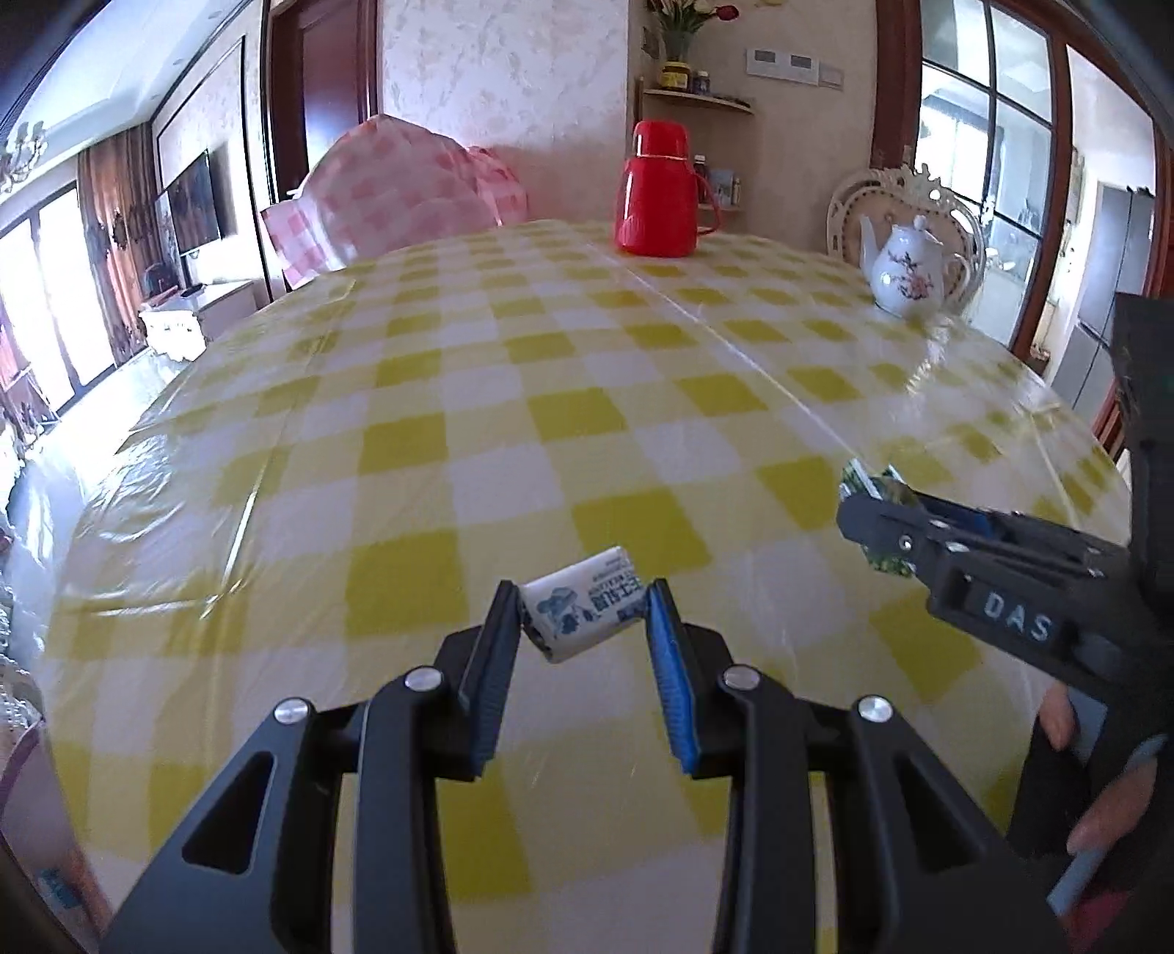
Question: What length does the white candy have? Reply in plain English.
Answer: Tip to tip, the white candy measures about 0.034m.

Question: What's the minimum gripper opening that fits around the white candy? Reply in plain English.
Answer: The white candy has a width of 0.022m.

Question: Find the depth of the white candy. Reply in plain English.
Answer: Looking through the camera, the white candy is about 0.116m away.

